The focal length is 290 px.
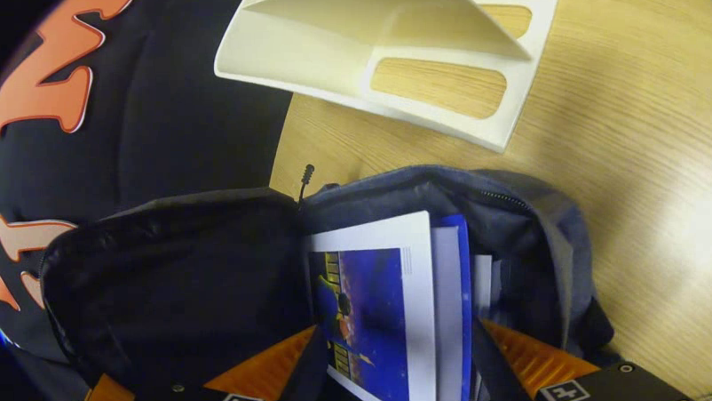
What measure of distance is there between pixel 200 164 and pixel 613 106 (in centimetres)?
59.5

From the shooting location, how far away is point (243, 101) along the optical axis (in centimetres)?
47.9

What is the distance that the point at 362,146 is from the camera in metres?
0.351

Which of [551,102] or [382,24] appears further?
[382,24]

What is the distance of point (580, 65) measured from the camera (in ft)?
0.435

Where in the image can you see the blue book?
[383,324]

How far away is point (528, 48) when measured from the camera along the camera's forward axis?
0.163 metres

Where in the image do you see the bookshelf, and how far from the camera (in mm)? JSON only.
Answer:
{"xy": [392, 21], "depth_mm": 208}

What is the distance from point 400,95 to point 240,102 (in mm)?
340

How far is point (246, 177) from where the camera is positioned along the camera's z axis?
572 mm

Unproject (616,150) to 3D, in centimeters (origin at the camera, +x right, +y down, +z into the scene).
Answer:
(16.2, -4.0, 12.1)

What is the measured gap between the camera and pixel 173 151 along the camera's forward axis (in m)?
0.439

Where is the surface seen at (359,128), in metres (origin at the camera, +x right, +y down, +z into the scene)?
(0.003, -0.105, 0.356)

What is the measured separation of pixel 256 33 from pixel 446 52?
0.201m

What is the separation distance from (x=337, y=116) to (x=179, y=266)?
1.036 ft

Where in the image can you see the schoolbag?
(526, 244)

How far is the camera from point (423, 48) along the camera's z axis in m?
0.251

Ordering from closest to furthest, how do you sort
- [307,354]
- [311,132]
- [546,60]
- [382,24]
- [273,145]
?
1. [307,354]
2. [546,60]
3. [382,24]
4. [311,132]
5. [273,145]

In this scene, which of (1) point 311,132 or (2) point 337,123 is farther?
(1) point 311,132

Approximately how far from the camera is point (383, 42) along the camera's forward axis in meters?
0.283
